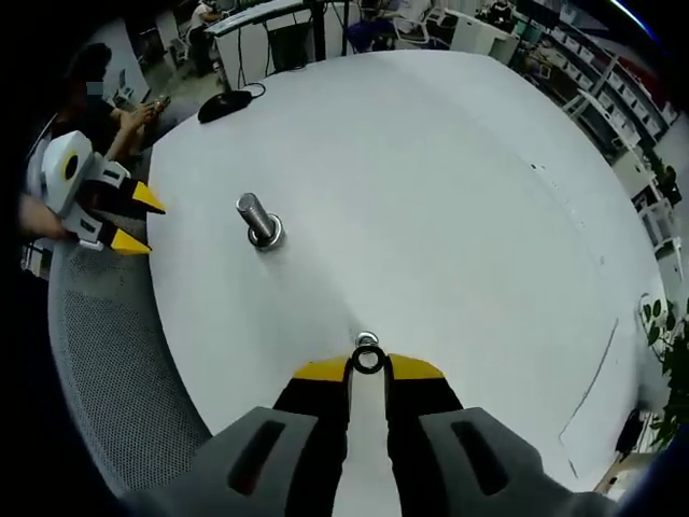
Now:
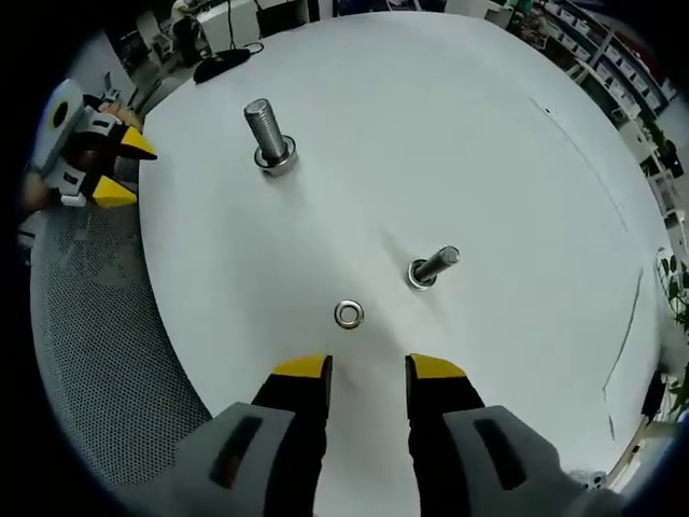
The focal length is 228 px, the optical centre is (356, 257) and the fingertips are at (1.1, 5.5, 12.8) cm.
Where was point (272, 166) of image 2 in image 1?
[263, 245]
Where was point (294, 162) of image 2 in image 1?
[282, 238]
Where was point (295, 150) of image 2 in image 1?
[282, 229]
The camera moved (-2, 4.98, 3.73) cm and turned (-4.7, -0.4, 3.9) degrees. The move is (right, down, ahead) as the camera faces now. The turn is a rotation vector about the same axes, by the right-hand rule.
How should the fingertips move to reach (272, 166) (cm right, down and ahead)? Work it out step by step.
Match in image 1: (263, 245)
Lens distortion: too large to triangulate
Depth ≈ 16.3 cm
Right of the camera ≈ -6.7 cm
Down from the camera ≈ -7.3 cm
Offset = (right, down, depth) - fingertips = (-6.7, -7.3, 16.3) - (1.1, 5.5, 12.8) = (-7.8, -12.8, 3.5) cm
Between the fingers? no
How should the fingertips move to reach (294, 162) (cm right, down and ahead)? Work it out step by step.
Match in image 1: (282, 238)
Lens distortion: too large to triangulate
Depth ≈ 17.7 cm
Right of the camera ≈ -5.3 cm
Down from the camera ≈ -8.1 cm
Offset = (right, down, depth) - fingertips = (-5.3, -8.1, 17.7) - (1.1, 5.5, 12.8) = (-6.4, -13.6, 4.9) cm
Between the fingers? no
